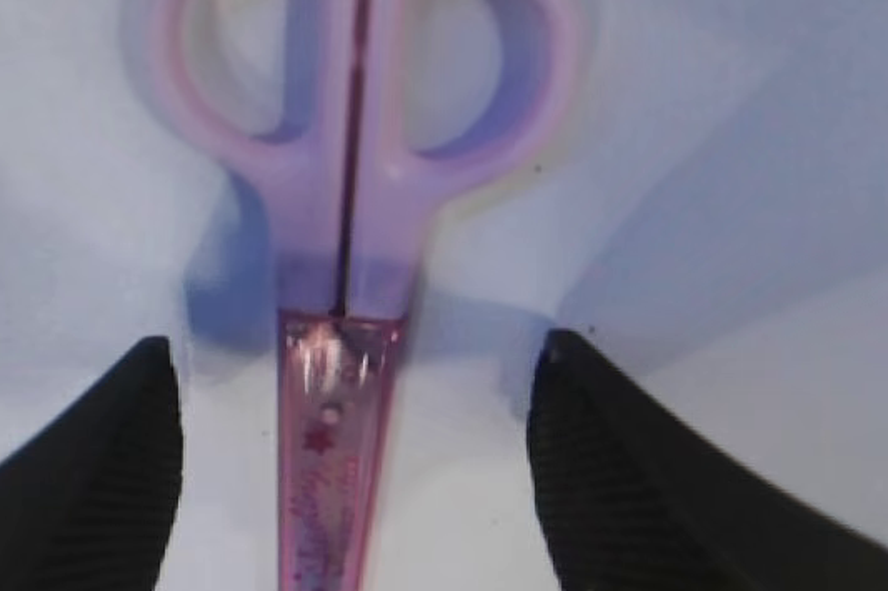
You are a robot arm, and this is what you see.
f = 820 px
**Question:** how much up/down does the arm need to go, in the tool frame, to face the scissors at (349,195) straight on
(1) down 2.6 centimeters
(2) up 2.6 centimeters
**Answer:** 2

